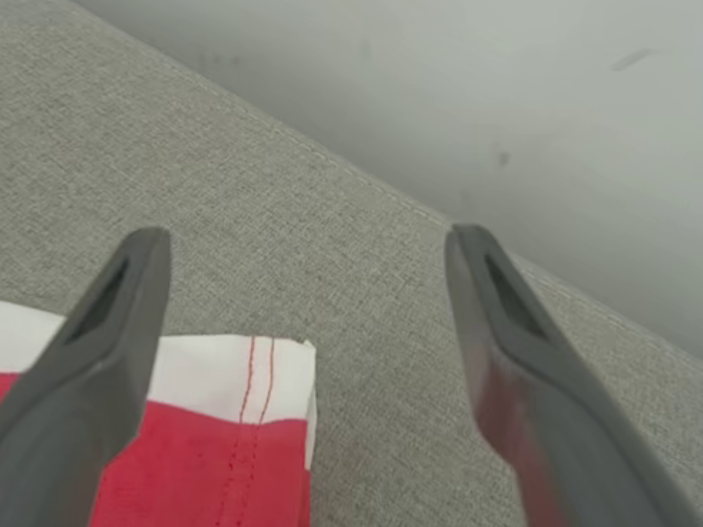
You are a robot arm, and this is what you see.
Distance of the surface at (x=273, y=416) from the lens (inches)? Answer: 7.1 inches
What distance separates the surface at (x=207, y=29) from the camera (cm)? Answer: 41.5 centimeters
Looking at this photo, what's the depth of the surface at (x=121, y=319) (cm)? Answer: 9.0 centimeters
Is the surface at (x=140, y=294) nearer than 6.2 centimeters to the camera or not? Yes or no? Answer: no
